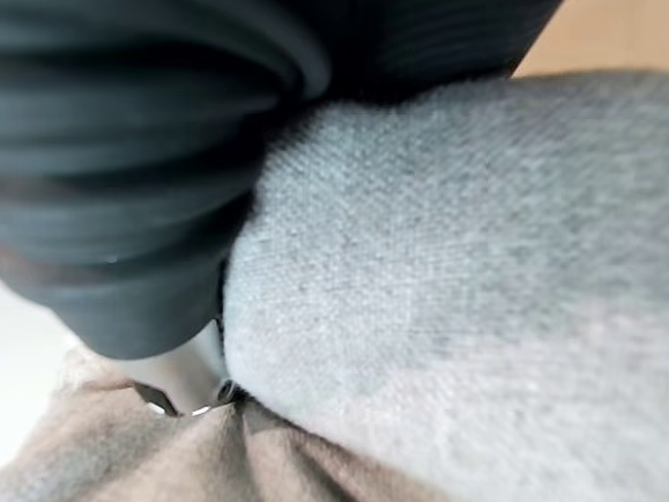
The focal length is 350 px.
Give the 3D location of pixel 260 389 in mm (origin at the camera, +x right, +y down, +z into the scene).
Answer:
(-16, 30, 76)

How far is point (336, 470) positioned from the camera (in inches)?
2.98

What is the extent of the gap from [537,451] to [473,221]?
1.45 inches

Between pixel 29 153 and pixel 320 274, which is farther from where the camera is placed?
pixel 320 274

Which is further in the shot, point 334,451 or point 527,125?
point 334,451

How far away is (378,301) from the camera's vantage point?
0.062 meters

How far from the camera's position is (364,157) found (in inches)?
2.43

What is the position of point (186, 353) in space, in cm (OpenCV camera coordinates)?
(-3.2, 2.2, 7.5)

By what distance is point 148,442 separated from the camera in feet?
0.266

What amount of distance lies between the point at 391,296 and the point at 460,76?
0.136ft

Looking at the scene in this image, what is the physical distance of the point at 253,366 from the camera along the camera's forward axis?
0.073 metres

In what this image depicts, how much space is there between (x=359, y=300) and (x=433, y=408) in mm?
23

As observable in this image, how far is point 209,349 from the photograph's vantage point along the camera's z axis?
0.254ft

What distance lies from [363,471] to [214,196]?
0.214 feet

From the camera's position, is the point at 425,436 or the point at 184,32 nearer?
the point at 184,32

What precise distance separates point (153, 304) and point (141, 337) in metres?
0.011

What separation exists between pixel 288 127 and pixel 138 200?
2.9cm

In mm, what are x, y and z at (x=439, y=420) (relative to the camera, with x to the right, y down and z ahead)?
(19, 30, 62)

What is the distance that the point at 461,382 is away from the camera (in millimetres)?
58

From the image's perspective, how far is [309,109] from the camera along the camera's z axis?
64mm

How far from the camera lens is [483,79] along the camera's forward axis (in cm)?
6.3
